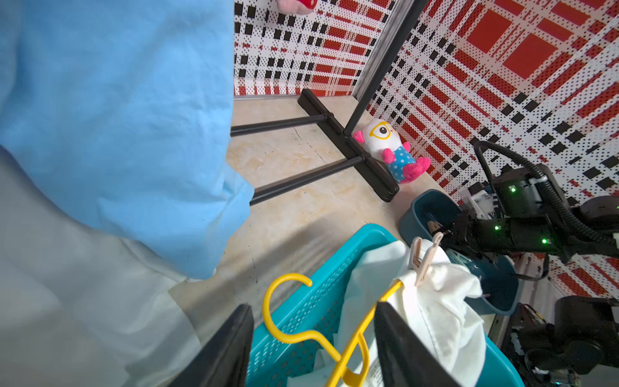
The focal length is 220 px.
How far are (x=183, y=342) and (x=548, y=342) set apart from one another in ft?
1.835

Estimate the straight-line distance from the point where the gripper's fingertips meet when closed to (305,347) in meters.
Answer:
0.246

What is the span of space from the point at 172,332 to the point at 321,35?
0.709 metres

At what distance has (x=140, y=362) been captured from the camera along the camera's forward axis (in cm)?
21.4

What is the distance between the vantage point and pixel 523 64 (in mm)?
535

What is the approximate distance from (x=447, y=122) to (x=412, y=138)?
11.7cm

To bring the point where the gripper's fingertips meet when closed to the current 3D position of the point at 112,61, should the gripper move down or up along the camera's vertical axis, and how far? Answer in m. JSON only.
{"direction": "up", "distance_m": 0.113}

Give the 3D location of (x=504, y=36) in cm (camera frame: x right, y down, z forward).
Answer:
(48.3, -36.6, 54.7)

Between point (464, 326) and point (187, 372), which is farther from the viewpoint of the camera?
point (464, 326)

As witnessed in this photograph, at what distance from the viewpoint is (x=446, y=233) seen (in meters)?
0.473

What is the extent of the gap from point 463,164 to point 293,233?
613 mm

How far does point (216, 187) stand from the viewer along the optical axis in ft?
0.681

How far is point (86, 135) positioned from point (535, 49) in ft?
2.685

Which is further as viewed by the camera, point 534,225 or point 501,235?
point 501,235

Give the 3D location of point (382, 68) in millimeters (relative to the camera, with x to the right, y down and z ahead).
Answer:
(146, -242, 458)

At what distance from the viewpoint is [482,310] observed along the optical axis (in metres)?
0.392

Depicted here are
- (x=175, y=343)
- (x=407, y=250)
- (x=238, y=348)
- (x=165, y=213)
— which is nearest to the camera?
(x=238, y=348)

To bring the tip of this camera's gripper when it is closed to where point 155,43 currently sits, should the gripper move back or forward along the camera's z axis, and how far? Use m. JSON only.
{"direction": "forward", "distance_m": 0.024}

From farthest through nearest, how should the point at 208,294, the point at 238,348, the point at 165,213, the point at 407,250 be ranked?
1. the point at 407,250
2. the point at 208,294
3. the point at 165,213
4. the point at 238,348

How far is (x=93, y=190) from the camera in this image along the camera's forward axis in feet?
0.512

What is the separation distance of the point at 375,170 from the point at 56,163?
0.513 m

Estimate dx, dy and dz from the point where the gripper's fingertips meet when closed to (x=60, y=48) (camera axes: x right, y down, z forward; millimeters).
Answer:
(-111, -109, 0)

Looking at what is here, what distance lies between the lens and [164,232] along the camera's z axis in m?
0.197

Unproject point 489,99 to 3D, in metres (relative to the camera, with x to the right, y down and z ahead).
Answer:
(0.489, -0.240, 0.602)

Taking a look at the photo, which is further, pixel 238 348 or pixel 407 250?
pixel 407 250

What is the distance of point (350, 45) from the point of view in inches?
27.81

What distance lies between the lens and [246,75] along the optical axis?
0.590 metres
